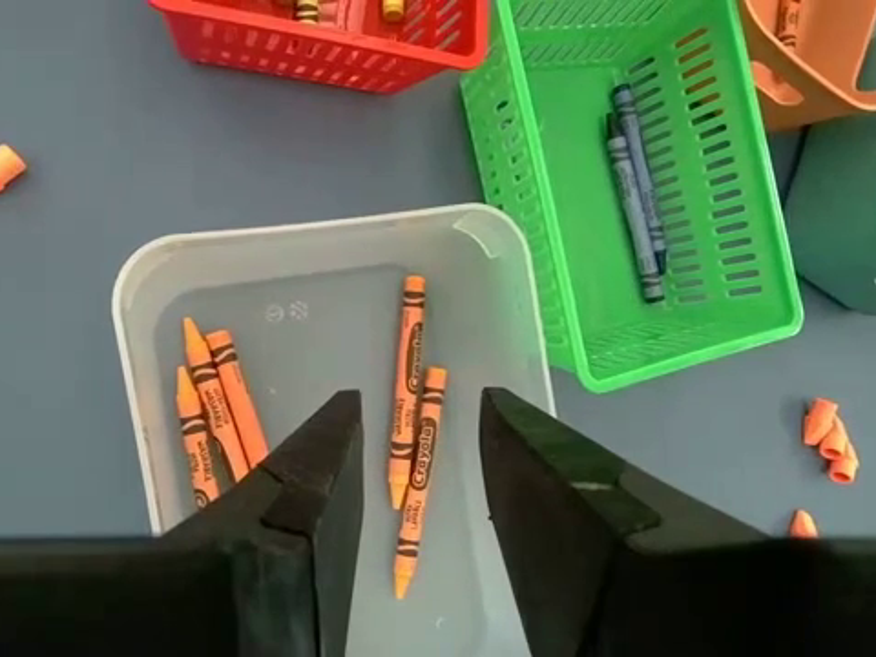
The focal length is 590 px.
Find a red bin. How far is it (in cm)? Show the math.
Position in the image: (360, 53)
Edges: (177, 46), (486, 46)
Size in the image = 486 − 177 = 309 px
Physical size ≈ 10.8 cm
Depth = focal length × physical size / size in the image = 590 × 10.8 / 309 = 20.6 cm
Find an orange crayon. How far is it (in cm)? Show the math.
Position in the image: (409, 362)
Edges: (397, 508), (415, 275)
Size in the image = √((415 − 397)² + (508 − 275)²) = 234 px
Physical size ≈ 9.3 cm
Depth = focal length × physical size / size in the image = 590 × 9.3 / 234 = 23.4 cm
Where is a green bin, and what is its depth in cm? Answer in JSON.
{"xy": [575, 46], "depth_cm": 25.6}
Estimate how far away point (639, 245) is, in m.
0.28
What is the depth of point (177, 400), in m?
0.21
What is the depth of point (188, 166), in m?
0.22
